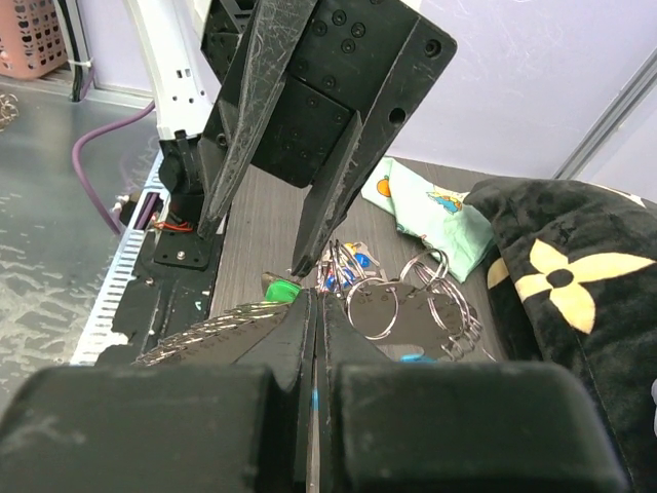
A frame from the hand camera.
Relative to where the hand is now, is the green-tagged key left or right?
Looks like left.
